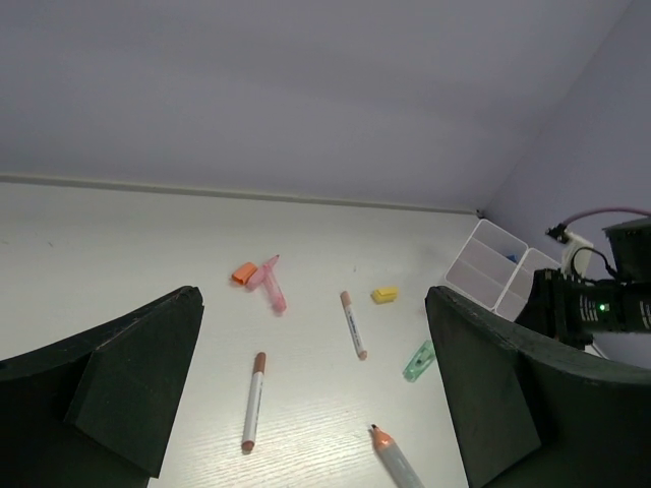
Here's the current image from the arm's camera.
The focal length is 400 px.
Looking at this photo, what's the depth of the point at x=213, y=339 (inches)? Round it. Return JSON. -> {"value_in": 20}
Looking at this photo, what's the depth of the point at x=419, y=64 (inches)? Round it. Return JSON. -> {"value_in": 29}
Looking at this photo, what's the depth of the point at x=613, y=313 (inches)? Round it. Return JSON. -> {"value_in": 17}
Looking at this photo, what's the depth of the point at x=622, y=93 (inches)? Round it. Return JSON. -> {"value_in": 31}
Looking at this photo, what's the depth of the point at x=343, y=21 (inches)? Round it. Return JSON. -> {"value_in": 25}
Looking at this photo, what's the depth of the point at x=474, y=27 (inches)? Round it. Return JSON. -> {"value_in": 28}
